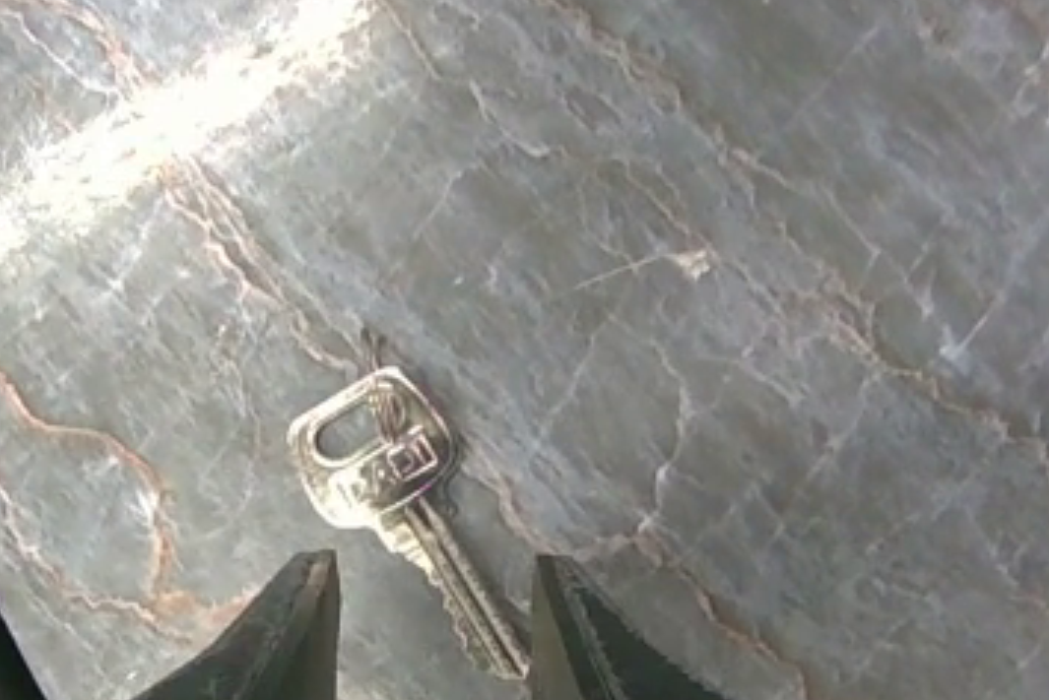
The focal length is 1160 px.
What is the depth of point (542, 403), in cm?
17.7
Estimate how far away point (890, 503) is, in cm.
17.5
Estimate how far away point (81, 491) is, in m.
0.184
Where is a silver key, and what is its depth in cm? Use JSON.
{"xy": [379, 491], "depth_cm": 18.0}
